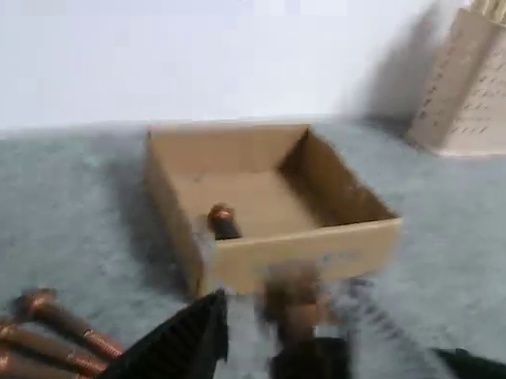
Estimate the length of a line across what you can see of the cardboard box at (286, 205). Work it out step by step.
Real span ≈ 16.2 cm
Endpoints: (160, 212), (379, 200)
Span in pixels = sqrt((379 - 160)^2 + (212 - 200)^2) = 219 px
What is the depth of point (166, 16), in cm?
42.7
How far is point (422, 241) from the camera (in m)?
0.342
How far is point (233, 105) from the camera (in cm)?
52.4
